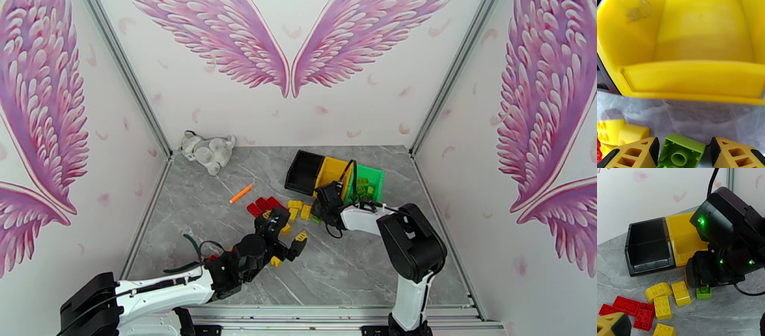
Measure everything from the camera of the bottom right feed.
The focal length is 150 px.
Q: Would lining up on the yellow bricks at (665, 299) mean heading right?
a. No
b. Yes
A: a
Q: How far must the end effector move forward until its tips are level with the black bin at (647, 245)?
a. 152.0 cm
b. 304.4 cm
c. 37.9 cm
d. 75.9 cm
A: c
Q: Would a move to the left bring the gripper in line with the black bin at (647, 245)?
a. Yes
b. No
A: a
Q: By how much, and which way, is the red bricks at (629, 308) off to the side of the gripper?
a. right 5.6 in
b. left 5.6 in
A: b
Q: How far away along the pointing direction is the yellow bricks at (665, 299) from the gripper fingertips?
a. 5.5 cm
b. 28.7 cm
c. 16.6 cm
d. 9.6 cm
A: c
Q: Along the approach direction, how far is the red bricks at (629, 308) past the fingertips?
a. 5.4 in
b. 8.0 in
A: a
